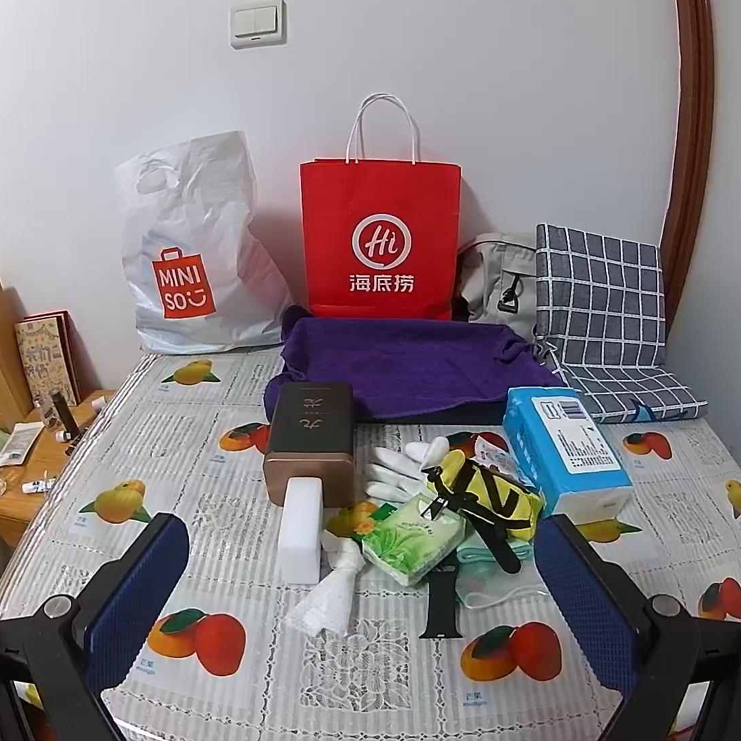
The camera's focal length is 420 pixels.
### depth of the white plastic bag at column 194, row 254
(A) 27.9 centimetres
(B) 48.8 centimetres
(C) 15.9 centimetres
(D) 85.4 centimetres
B

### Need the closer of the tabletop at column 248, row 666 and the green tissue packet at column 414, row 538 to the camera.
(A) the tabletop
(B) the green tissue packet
A

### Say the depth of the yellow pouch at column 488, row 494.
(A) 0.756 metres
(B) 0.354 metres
B

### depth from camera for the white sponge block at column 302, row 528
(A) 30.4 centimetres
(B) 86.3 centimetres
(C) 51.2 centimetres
A

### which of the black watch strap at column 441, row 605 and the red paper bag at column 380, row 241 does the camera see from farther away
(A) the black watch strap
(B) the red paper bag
B

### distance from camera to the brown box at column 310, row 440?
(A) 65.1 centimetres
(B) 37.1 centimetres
B

